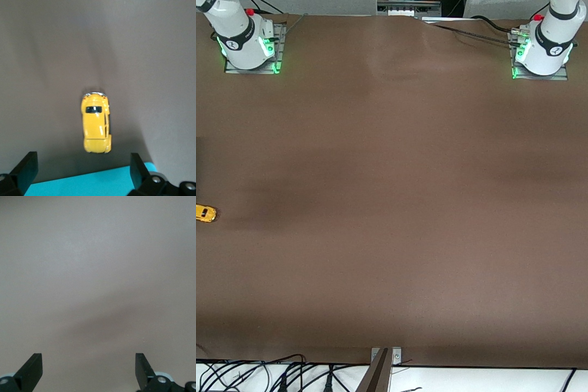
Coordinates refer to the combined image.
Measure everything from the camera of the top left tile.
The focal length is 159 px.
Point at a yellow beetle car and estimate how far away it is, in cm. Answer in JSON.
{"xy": [95, 123], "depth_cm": 24.9}
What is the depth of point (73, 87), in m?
0.273
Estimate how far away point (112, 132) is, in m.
0.284
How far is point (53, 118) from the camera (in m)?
0.292
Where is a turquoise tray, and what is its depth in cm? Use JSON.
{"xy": [87, 184], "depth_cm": 27.2}
